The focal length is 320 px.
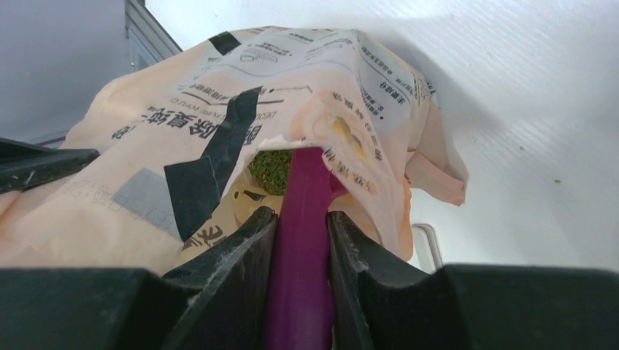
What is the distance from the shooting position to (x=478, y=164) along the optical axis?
237 mm

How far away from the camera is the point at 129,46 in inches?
23.21

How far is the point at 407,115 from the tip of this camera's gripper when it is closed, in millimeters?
85

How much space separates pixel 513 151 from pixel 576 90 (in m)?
0.05

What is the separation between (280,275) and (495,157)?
19.6 centimetres

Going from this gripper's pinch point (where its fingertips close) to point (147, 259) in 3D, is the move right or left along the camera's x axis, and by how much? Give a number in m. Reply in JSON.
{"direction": "left", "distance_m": 0.056}

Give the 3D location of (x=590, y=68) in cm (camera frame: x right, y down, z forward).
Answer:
(15.9, -5.9, 17.4)

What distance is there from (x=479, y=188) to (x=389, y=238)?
0.502 ft

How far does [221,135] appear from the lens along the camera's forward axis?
0.14 metres

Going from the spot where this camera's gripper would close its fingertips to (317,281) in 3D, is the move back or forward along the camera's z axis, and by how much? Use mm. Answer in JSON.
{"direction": "back", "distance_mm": 47}

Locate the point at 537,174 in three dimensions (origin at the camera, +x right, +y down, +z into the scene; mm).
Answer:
(157, 1, 212)

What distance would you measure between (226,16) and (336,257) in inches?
14.26

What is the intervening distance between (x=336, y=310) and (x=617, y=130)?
197mm

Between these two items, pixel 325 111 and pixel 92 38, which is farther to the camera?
pixel 92 38

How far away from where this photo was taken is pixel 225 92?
16.1cm

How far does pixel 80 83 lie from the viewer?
59.4 centimetres

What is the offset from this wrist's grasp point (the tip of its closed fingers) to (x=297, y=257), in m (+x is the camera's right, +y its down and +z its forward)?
(-0.001, 0.010, -0.042)

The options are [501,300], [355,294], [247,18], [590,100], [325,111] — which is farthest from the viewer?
[247,18]

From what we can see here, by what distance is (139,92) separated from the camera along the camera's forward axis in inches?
8.40

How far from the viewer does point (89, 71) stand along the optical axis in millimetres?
587

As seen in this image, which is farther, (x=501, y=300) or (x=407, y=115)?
(x=407, y=115)

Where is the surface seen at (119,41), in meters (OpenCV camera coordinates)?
(-0.351, -0.247, 0.584)

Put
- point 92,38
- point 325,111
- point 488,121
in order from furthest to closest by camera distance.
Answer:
point 92,38, point 488,121, point 325,111

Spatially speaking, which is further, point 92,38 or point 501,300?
point 92,38

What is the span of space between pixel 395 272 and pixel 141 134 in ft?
0.42

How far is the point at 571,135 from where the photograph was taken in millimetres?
192

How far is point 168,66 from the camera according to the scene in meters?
0.22
